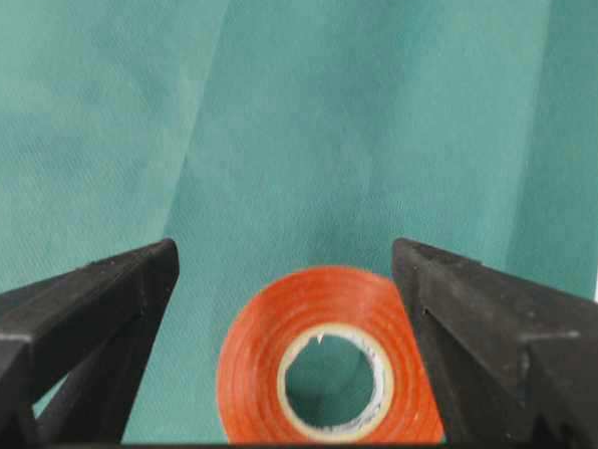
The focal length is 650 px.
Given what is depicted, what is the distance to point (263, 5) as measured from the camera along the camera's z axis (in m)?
0.248

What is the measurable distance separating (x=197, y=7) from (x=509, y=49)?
12.0cm

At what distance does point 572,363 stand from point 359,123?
6.68 inches

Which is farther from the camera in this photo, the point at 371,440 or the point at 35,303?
the point at 371,440

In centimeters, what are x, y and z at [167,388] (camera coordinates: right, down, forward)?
(-4.4, 5.4, 21.5)

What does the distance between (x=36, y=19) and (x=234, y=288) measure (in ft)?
0.405

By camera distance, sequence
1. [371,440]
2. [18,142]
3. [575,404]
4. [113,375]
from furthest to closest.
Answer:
[18,142]
[371,440]
[113,375]
[575,404]

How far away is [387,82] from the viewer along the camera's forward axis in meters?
0.245

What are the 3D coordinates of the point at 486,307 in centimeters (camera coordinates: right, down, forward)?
(2.9, 1.3, 10.0)

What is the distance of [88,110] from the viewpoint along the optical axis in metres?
0.233

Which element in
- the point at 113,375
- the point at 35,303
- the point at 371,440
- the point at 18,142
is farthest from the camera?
the point at 18,142

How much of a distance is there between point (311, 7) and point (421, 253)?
14.6 centimetres

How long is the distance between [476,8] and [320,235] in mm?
109

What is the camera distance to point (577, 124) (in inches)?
9.75

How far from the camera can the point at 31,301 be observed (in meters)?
0.103

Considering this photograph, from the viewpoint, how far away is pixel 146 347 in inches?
5.33

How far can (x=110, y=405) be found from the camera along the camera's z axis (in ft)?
0.390

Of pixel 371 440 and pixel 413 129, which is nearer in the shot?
pixel 371 440

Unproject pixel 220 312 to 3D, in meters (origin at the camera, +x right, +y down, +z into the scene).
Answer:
(-0.027, 0.030, 0.222)

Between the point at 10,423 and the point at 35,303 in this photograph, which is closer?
the point at 10,423

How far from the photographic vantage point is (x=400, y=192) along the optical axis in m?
0.237

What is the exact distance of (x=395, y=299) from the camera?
0.209m

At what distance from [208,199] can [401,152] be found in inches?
2.86
